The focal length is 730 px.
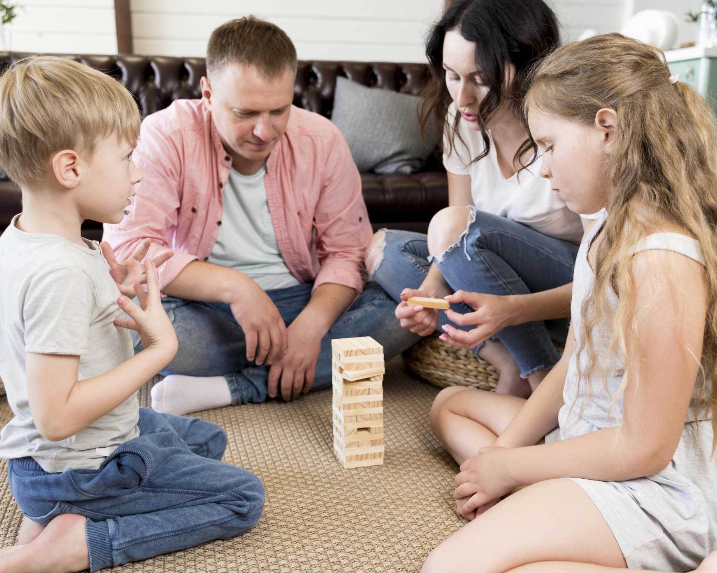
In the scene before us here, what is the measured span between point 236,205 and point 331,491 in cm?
74

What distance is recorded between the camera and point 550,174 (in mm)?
998

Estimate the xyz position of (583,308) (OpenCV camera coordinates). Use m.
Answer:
(0.31, 0.03, 0.99)

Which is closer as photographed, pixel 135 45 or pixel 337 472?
pixel 337 472

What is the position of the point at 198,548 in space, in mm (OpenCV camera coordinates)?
(-238, 390, 1088)

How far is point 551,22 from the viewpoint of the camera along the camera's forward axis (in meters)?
1.39

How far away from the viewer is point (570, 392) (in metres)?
1.06

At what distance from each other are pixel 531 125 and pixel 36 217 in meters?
0.68

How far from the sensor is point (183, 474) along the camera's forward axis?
3.51 feet

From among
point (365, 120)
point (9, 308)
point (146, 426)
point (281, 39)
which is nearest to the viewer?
point (9, 308)

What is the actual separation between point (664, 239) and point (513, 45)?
2.04ft

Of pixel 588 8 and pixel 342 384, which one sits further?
pixel 588 8

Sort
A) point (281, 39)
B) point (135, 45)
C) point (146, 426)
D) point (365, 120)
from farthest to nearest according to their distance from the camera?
point (135, 45)
point (365, 120)
point (281, 39)
point (146, 426)

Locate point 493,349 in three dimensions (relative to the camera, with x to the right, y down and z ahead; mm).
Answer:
(288, 134, 1563)

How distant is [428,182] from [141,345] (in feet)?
4.40

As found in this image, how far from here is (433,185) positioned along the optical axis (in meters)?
2.61

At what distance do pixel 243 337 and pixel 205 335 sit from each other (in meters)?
0.09

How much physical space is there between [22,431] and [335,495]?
511 mm

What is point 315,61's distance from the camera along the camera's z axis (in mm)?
3039

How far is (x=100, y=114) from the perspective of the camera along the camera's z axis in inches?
37.2

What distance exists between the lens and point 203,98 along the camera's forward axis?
1680mm

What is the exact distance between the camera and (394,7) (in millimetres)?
4186
